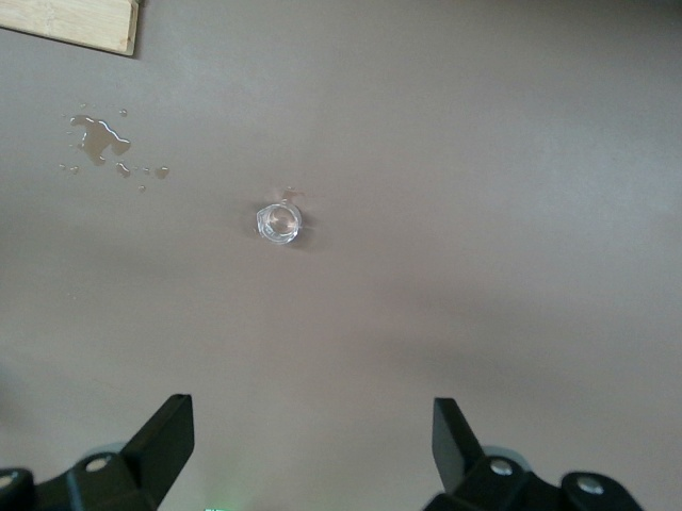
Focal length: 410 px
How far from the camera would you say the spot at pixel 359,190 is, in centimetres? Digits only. 54.3
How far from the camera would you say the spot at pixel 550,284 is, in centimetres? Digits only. 57.0
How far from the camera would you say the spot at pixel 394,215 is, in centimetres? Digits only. 55.0
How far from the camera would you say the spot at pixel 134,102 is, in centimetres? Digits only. 51.9
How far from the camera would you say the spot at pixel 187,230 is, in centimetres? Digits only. 55.6
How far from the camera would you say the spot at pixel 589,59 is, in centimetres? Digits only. 50.7
